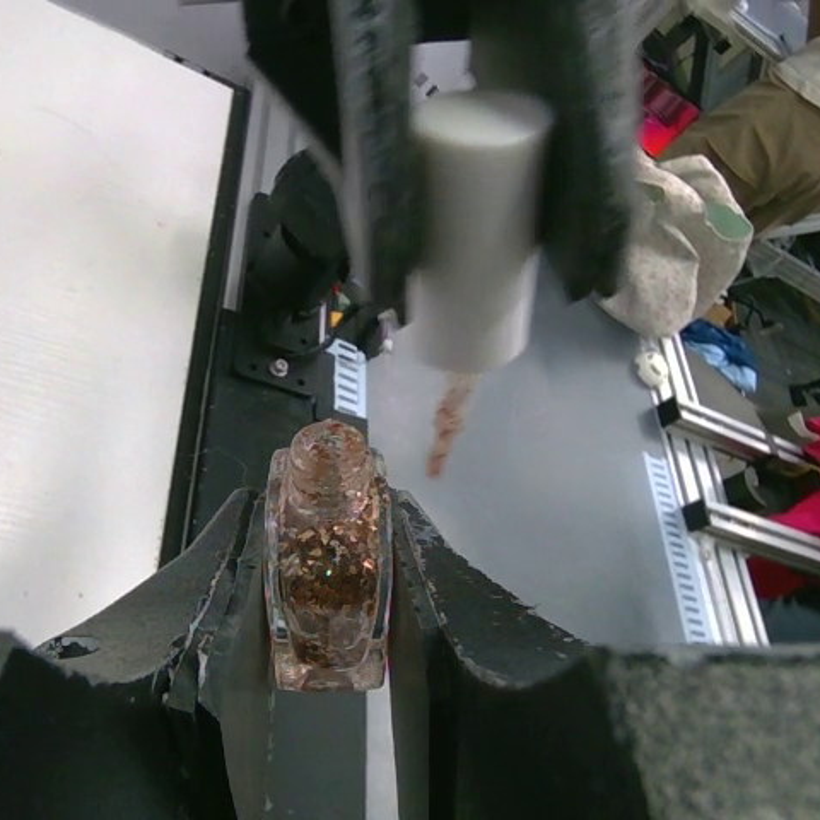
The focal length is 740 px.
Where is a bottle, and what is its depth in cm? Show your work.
Position in the image: (327, 494)
Opposite edges: (328, 421), (328, 689)
Span in the image = 689 − 421 = 268 px
True span ≈ 4.7 cm
Distance = focal length × true span ÷ span in the image = 740 × 4.7 ÷ 268 = 13.0 cm
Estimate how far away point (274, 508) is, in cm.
12.3
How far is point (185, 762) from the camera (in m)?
0.061
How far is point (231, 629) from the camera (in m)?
0.084
